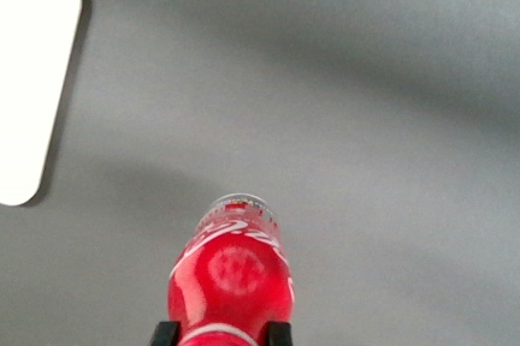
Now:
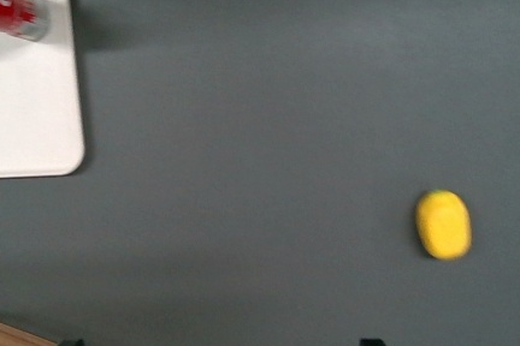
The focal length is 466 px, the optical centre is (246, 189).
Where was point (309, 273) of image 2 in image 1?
out of view
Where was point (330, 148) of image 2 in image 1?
[295, 284]
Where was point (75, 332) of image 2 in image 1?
out of view
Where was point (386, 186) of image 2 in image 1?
[335, 340]
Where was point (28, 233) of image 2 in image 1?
out of view
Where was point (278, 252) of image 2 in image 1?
out of view
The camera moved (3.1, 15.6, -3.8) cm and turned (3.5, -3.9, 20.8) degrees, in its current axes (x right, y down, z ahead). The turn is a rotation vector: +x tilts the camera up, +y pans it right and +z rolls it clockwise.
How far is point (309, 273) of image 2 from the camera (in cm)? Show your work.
Match in image 1: out of view, so can't triangulate
Depth ≈ 58.1 cm
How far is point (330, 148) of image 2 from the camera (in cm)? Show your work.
Match in image 1: (295, 284)
Lens distortion: small
Without the rotation = (295, 284) rotated by (-3.5, 3.9, -20.8) degrees = (364, 285)
Parallax in y = 285 - 148 = 137 px
Pixels from centre = 285 - 189 = 96 px
Depth = (focal length · move down - pixels from centre · move ahead) / parallax = (466 · 15.6 - 96 · (-3.8)) / 137 = (7269.6 - (-364.8)) / 137 = 7634.4 / 137 = 55.7 cm
